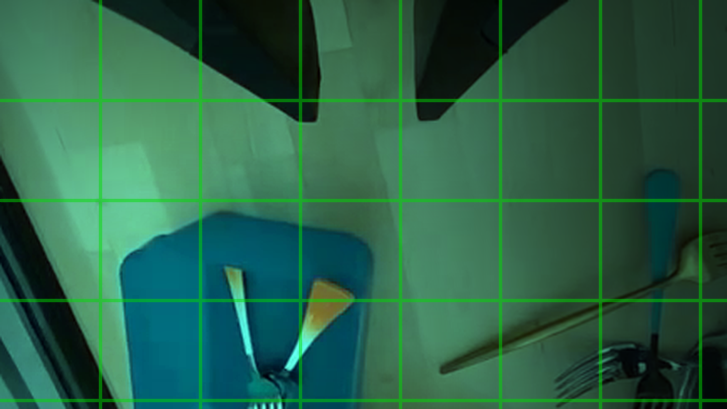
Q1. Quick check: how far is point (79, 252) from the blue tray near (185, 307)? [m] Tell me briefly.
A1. It's about 0.087 meters.

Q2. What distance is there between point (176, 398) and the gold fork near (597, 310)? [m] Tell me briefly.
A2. It comes to 0.267 meters.

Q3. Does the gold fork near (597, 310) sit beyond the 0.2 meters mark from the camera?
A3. Yes

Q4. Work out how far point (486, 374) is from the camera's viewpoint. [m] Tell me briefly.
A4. It's about 0.347 meters away.

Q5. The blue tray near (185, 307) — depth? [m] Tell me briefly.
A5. Its depth is about 0.355 meters.

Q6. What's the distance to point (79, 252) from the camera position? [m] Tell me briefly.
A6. It's about 0.382 meters away.

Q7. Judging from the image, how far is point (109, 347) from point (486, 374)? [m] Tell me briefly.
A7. Somewhere around 0.264 meters.

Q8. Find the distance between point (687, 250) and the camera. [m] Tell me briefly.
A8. Somewhere near 0.281 meters.

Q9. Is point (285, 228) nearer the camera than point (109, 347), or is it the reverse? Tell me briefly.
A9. The nearer one is point (285, 228).

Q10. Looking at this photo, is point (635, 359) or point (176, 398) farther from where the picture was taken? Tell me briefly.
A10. Point (176, 398) sits farther back.

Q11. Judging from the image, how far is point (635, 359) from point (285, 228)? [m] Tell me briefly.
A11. Close to 0.220 meters.

